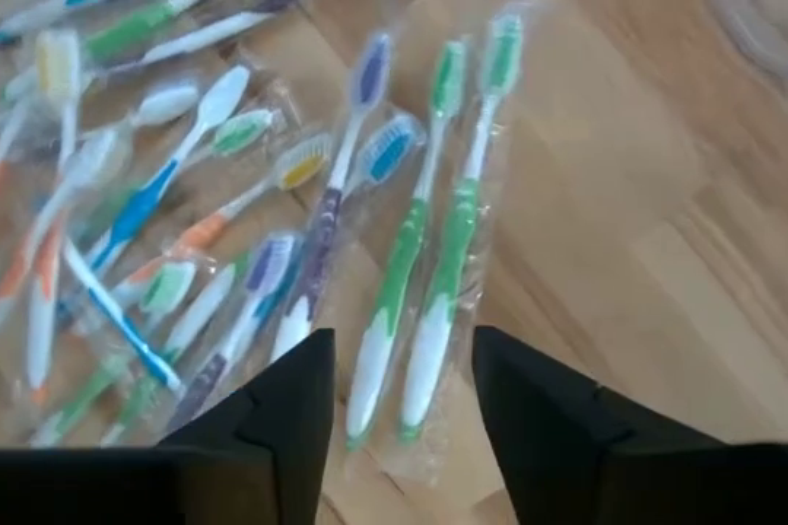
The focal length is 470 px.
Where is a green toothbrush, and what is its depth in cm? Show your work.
Pixel: (375, 356)
Edges: (350, 448), (461, 43)
Apparent size = sqrt((461 - 350)**2 + (448 - 43)**2) = 420 px
Real size ~ 18.3 cm
Distance = focal length * real size / apparent size = 470 * 18.3 / 420 = 20.5 cm
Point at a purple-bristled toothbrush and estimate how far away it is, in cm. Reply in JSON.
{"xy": [372, 72], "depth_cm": 18.9}
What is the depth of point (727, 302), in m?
0.179
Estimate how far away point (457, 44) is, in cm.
19.9
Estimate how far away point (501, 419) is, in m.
0.089
